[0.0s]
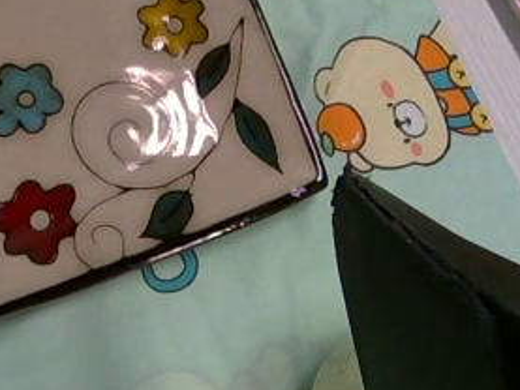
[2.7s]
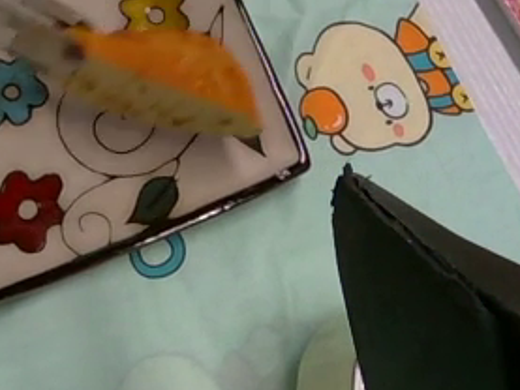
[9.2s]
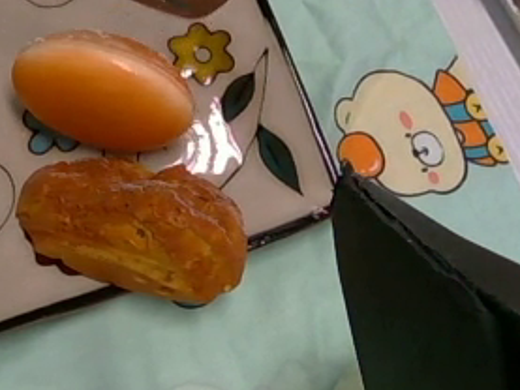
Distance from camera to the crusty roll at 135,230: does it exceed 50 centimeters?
No
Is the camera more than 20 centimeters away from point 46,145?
Yes
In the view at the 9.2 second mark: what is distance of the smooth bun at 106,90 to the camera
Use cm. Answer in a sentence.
It's about 31.7 centimeters away.
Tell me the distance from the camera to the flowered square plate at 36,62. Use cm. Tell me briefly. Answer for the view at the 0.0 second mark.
Estimated at 33.2 centimeters.
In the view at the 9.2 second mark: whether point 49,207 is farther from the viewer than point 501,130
No
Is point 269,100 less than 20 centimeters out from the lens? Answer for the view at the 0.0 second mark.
No
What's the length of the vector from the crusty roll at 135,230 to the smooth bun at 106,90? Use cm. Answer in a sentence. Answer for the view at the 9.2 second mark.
It's about 6.3 centimeters.
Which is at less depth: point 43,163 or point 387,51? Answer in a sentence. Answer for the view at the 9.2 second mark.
Point 43,163 is in front.
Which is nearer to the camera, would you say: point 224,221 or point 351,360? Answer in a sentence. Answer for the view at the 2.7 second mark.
That's point 351,360.
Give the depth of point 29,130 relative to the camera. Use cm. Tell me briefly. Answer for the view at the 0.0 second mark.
Estimated at 32.6 centimeters.
